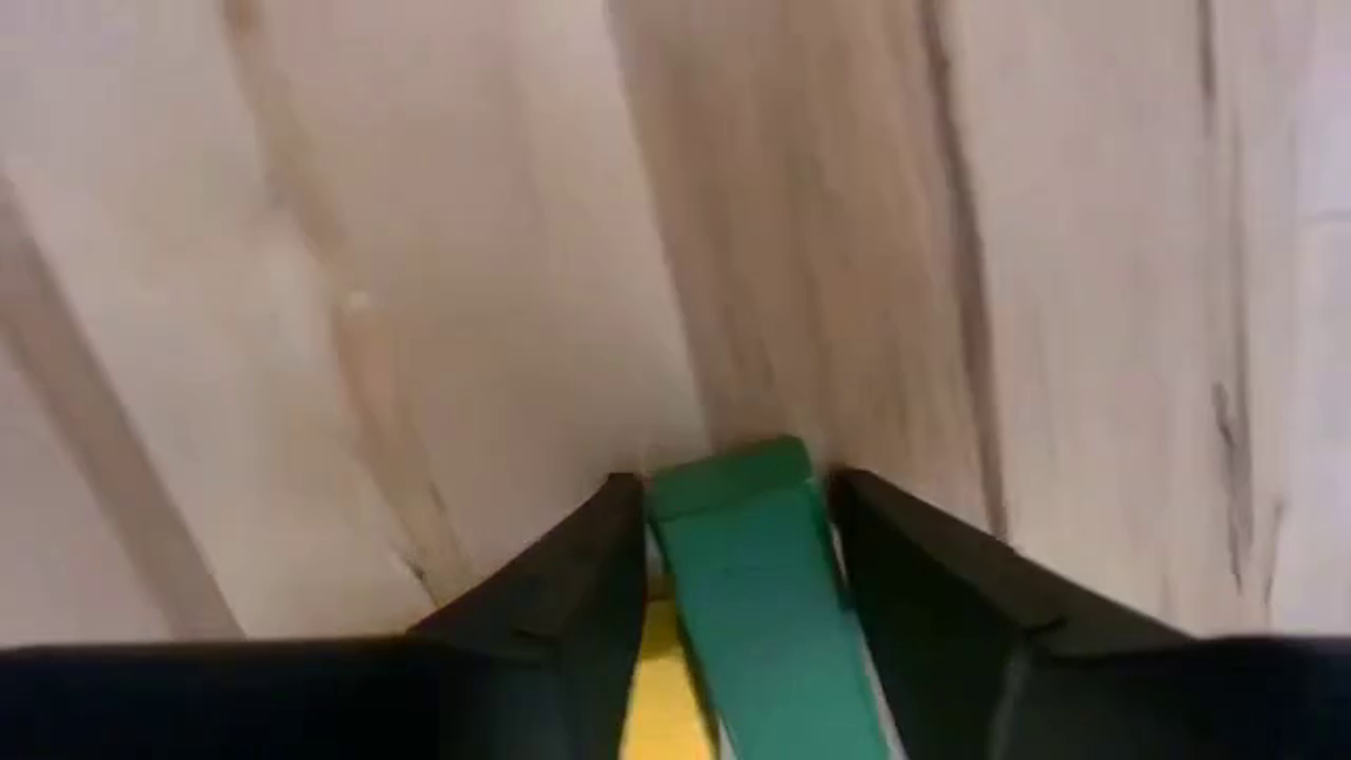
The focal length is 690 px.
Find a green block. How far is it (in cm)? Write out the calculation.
Pixel: (739, 507)
Endpoints: (692, 637), (838, 596)
Apparent span = √((838 − 692)² + (637 − 596)²) = 152 px
True span ≈ 2.1 cm
Depth = focal length × true span / apparent span = 690 × 2.1 / 152 = 9.5 cm
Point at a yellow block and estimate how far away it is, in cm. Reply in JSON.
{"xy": [663, 727], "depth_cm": 10.2}
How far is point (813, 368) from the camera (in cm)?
10.0
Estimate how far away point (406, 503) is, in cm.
10.8
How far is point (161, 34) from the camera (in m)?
0.09
